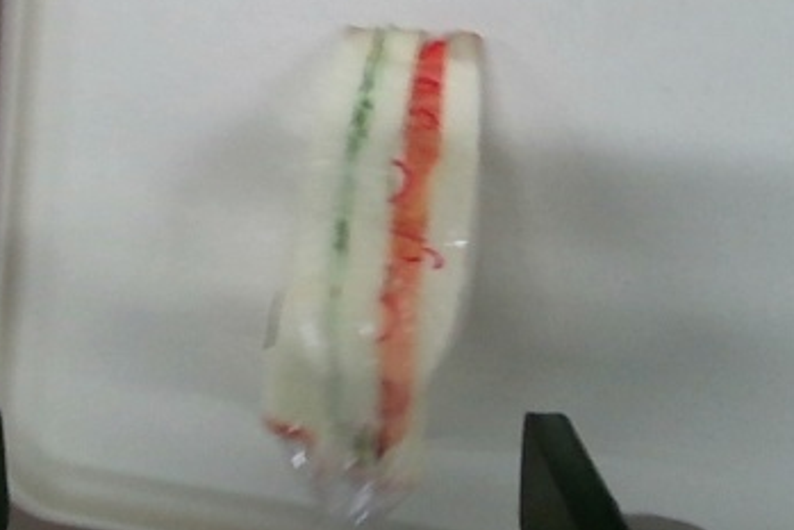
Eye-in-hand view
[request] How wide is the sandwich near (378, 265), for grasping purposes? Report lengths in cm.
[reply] 5.5 centimeters.
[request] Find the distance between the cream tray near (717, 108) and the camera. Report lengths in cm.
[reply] 29.8 centimeters.
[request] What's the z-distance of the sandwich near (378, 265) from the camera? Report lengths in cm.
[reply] 26.0 centimeters.
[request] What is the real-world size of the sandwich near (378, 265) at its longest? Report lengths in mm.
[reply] 155 millimeters.
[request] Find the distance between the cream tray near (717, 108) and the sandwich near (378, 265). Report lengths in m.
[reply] 0.132 meters.
